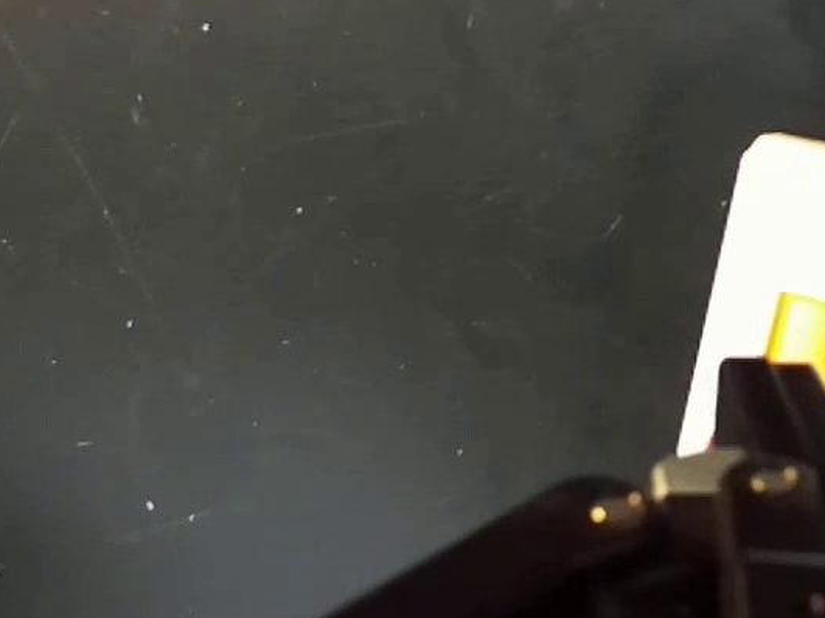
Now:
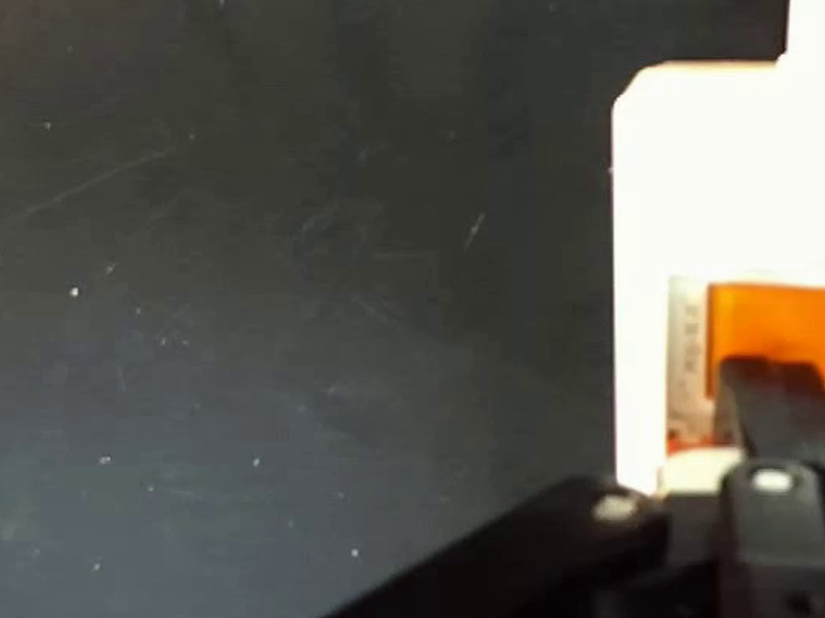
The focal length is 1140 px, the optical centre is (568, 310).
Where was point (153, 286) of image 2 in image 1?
[360, 218]
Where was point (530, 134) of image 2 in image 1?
[670, 165]
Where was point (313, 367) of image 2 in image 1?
[465, 302]
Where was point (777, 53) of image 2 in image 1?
out of view
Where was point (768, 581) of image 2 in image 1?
on the gripper
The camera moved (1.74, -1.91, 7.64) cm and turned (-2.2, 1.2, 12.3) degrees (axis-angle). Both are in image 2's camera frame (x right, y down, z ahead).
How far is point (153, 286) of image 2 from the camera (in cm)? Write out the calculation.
In image 1: (360, 218)
Lens distortion: small
With the camera's turn undone = (360, 218) rotated by (2.2, -1.2, -12.3) degrees = (315, 223)
Parallax in x = 315 - 153 = 162 px
Pixels from centre = 315 - 568 = -253 px
Depth = (focal length * move right - pixels from centre * move ahead) / parallax = (1140 * 1.74 - (-253) * 7.64) / 162 = (1983.6 - (-1932.92)) / 162 = 3916.52 / 162 = 24.2 cm
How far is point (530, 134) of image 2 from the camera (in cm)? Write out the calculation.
In image 1: (670, 165)
Lens distortion: small
With the camera's turn undone = (670, 165) rotated by (2.2, -1.2, -12.3) degrees = (609, 105)
Parallax in x = 609 - 530 = 79 px
Pixels from centre = 609 - 568 = 41 px
Depth = (focal length * move right - pixels from centre * move ahead) / parallax = (1140 * 1.74 - 41 * 7.64) / 79 = (1983.6 - 313.24) / 79 = 1670.36 / 79 = 21.1 cm
